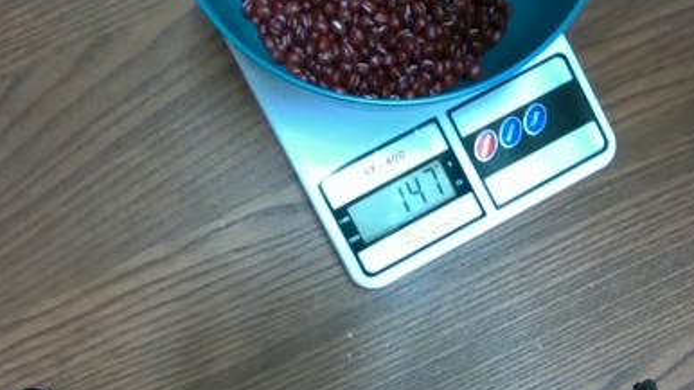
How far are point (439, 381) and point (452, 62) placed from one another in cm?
15.9

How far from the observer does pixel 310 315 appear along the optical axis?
30.0 cm

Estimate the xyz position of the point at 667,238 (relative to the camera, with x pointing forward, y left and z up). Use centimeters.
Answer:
(30.8, -17.0, -2.3)

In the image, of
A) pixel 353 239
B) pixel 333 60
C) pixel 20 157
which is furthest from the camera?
pixel 20 157

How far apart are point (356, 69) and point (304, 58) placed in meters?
0.024

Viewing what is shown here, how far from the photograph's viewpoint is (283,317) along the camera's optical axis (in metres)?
0.299

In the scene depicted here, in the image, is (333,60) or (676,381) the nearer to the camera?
(333,60)

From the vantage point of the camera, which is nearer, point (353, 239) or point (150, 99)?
point (353, 239)

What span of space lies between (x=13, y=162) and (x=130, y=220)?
0.071 metres

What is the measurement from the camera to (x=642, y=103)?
31.7cm

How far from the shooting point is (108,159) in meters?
0.310

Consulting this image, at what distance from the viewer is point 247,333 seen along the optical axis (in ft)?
0.978

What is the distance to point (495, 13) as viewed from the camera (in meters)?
0.271

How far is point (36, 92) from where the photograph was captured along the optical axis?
1.031 feet

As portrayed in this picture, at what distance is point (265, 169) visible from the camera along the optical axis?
0.310 m

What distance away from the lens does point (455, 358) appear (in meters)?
0.298

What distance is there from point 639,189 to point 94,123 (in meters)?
0.293

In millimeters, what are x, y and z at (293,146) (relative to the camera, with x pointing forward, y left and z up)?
(290, 26, 24)

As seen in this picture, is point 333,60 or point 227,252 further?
point 227,252

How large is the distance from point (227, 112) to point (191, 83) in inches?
0.99

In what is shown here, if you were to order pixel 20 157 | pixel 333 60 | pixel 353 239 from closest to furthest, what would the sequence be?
pixel 333 60 → pixel 353 239 → pixel 20 157

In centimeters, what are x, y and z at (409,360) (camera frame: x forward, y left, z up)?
(29.7, -3.2, -8.5)

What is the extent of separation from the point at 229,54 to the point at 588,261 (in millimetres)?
221
